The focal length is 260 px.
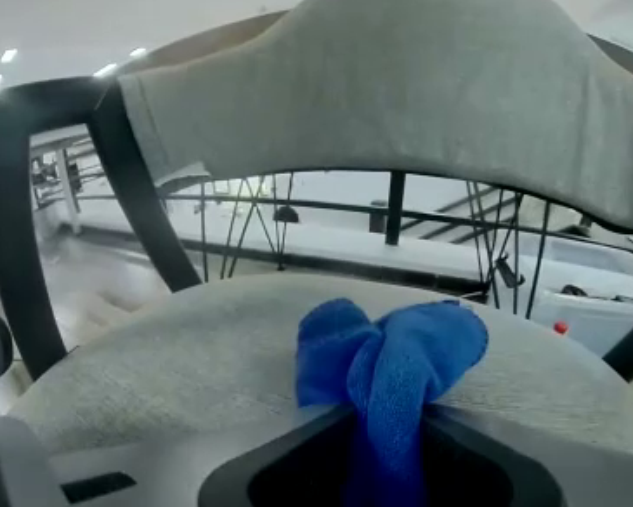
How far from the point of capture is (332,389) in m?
0.114

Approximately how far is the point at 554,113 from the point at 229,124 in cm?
31.2

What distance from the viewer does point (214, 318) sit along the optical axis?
197mm

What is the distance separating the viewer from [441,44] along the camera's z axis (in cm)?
21.5

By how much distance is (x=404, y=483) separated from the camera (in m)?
0.068

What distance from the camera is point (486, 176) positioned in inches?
9.07

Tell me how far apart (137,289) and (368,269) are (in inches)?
39.35

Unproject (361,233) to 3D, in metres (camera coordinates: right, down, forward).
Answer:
(0.208, -0.095, 1.224)

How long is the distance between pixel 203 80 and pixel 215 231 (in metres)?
1.200

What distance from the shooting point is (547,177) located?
18.2 centimetres

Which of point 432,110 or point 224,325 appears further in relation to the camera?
point 432,110

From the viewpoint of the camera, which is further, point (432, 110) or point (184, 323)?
point (432, 110)

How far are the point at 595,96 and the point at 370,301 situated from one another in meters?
0.274

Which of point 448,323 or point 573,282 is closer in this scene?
point 448,323

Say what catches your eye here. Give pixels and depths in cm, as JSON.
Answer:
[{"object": "grey backrest", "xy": [434, 77], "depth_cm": 22.9}]

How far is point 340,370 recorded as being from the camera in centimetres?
11.4

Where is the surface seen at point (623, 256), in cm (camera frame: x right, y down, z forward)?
(127.2, -1.8, 64.2)

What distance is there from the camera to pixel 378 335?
0.110 metres
